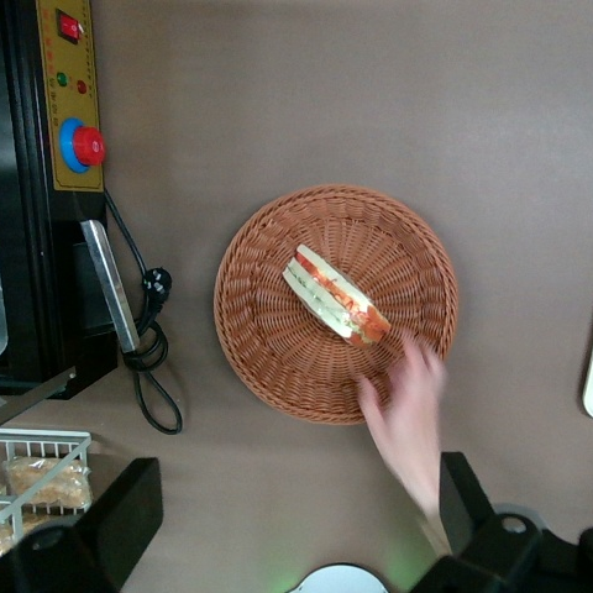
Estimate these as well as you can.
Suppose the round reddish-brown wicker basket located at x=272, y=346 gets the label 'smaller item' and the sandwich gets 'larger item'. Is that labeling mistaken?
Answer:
Yes
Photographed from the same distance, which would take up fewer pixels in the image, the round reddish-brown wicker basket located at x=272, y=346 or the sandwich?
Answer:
The sandwich
